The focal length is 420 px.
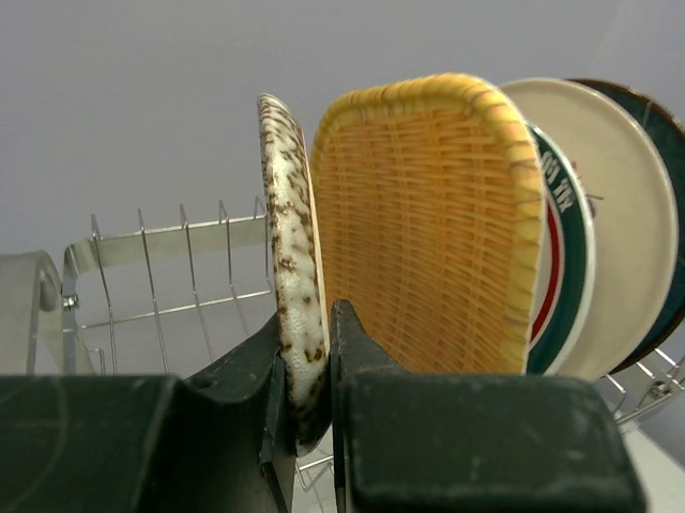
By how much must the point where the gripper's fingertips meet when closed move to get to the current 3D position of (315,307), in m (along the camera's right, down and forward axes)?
(0.001, -0.006, -0.054)

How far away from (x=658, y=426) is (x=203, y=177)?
808 mm

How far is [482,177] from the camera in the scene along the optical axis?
0.566ft

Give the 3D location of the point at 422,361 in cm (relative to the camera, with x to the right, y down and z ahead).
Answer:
(4.9, 5.6, 23.4)

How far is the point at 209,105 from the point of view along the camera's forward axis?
38.6 cm

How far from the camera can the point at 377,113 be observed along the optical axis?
23.0 cm

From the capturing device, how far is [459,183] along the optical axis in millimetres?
188

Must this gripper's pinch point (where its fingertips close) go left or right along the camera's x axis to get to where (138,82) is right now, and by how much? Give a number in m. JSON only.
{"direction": "left", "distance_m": 0.158}

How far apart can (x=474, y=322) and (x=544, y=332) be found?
47 millimetres

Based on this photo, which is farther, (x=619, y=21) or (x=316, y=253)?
(x=619, y=21)

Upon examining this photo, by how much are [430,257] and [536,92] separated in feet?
0.43

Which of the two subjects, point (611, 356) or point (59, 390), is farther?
point (611, 356)

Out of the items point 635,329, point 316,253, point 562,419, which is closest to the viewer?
point 562,419

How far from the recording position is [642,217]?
8.23 inches

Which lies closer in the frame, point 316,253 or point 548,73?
point 316,253

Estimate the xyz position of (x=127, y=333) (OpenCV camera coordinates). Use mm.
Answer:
(-255, 91, 515)

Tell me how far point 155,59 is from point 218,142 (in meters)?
0.09

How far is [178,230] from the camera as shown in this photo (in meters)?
0.32

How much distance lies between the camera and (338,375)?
8.0 cm

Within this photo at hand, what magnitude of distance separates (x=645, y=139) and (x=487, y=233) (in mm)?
113

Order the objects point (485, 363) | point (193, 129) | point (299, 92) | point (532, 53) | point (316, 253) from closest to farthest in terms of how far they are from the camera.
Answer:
point (316, 253)
point (485, 363)
point (193, 129)
point (299, 92)
point (532, 53)

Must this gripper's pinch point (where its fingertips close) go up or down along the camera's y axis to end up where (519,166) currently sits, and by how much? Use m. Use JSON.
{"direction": "up", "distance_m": 0.051}

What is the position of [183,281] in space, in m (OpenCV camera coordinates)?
(-0.183, 0.025, 0.508)

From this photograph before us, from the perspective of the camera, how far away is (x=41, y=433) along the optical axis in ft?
0.10

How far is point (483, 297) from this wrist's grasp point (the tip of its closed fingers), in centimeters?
7.6

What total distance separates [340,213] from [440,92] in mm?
123

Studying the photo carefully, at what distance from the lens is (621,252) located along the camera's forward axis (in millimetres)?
216
